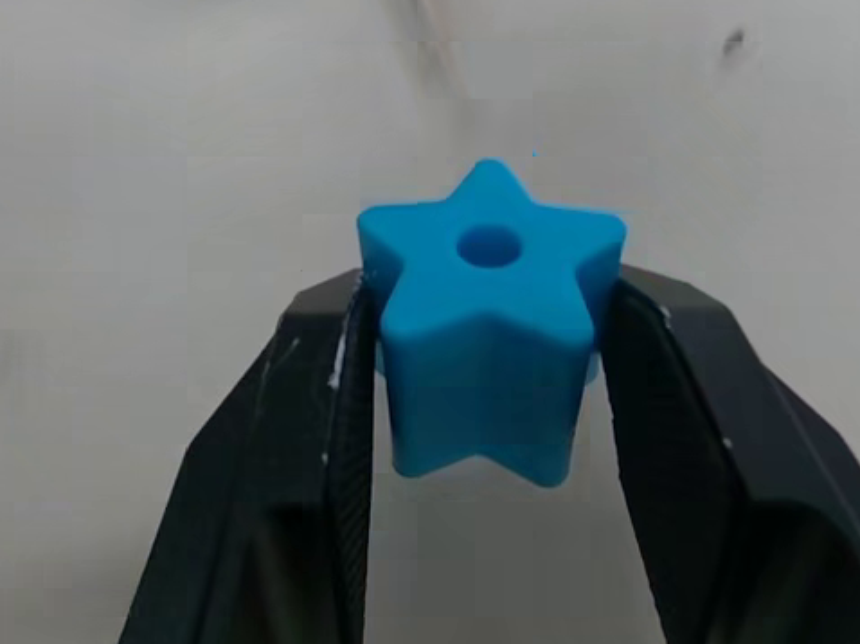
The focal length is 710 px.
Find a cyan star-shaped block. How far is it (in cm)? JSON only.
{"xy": [490, 326], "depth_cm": 7.8}
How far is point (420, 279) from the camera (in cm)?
8.4
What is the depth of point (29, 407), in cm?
11.5
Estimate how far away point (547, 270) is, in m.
0.083
